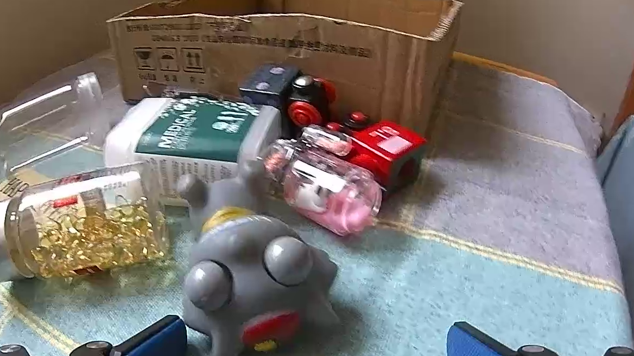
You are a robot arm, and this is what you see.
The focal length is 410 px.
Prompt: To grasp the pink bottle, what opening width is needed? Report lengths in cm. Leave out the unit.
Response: 3.2

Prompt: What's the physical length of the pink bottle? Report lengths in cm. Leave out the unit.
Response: 5.9

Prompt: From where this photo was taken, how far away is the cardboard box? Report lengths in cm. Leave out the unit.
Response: 21.0

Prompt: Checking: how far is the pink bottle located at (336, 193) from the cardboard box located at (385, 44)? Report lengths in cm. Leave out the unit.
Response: 9.8

